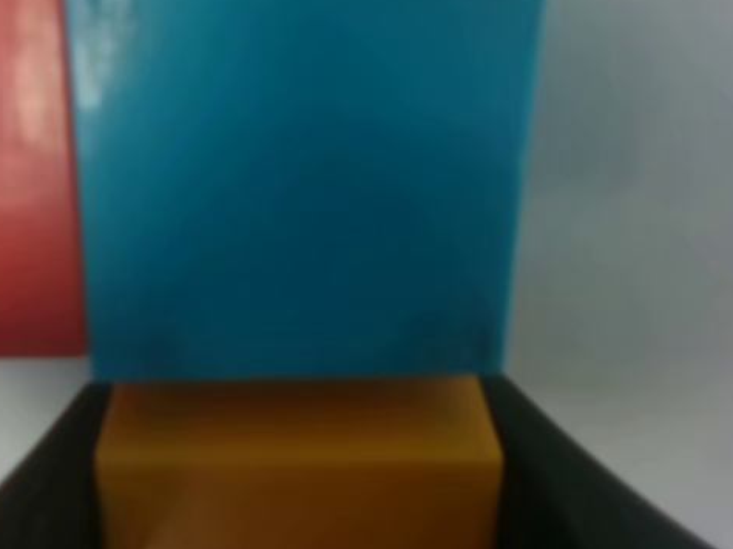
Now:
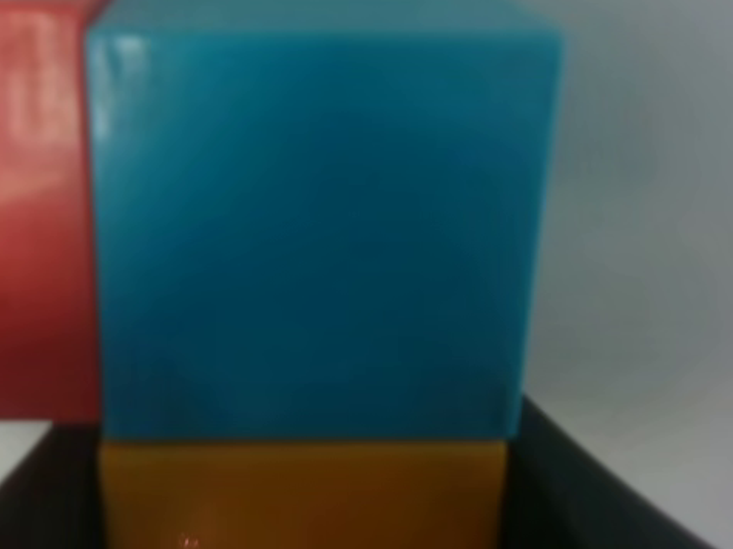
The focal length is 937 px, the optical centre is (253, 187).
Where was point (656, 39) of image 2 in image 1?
out of view
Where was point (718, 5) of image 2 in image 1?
out of view
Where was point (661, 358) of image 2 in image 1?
[662, 318]
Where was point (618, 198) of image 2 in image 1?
[611, 158]
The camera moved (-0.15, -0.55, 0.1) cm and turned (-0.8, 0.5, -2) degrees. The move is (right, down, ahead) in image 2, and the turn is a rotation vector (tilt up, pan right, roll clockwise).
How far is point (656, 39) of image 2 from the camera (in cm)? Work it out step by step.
In image 1: out of view, so can't triangulate
Depth ≈ 12.1 cm
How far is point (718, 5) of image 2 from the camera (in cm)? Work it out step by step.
In image 1: out of view, so can't triangulate
Depth ≈ 12.0 cm
